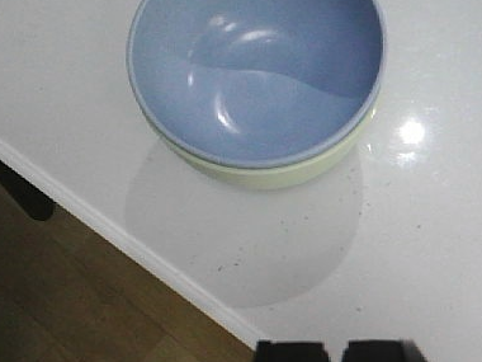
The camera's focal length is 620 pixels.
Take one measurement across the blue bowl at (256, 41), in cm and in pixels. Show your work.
True size ≈ 13.4 cm
Edge pixels: (128, 52), (383, 52)
Apparent size = 383 − 128 = 255 px
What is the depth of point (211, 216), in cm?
36.8
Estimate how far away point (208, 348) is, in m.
1.111
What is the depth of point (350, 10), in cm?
34.8
